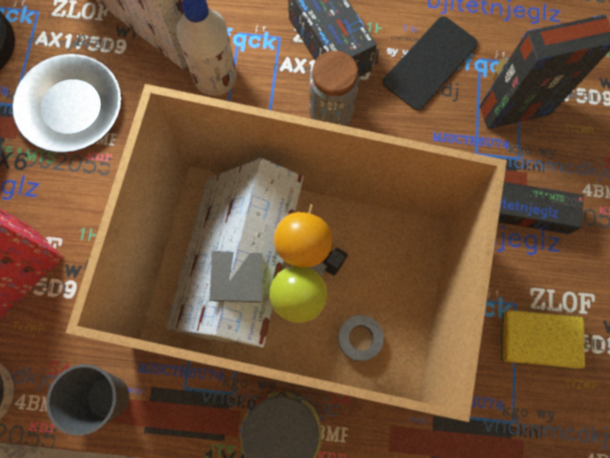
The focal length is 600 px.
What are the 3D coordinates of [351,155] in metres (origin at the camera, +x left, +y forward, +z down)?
(-0.052, 0.664, -0.081)

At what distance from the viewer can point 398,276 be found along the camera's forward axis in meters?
0.794

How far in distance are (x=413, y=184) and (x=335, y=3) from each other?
0.959ft

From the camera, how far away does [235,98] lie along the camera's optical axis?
33.91 inches

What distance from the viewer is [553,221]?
0.775m

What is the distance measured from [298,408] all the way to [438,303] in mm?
244

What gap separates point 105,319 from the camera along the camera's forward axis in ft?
2.083

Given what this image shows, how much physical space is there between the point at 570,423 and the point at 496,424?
0.310 ft

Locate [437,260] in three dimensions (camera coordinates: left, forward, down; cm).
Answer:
(-17.8, 80.0, 4.2)

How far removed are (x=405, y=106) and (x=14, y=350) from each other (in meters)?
0.618

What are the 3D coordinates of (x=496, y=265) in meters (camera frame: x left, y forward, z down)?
(-0.260, 0.801, 0.050)

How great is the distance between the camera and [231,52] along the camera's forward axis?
31.55 inches

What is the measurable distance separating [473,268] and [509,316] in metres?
0.185

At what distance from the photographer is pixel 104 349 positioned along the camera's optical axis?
774 millimetres

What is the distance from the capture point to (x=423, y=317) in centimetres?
78.1

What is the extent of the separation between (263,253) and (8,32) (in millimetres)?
522

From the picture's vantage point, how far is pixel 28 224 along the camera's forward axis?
0.815m

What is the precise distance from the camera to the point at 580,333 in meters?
0.754
